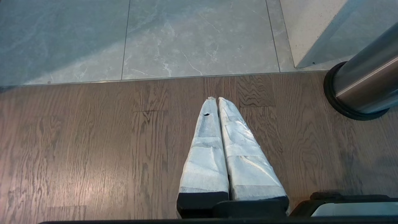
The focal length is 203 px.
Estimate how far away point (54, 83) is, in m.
0.793
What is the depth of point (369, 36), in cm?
83.0
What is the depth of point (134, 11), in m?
0.909
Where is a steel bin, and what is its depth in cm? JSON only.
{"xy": [360, 84], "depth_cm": 60.8}
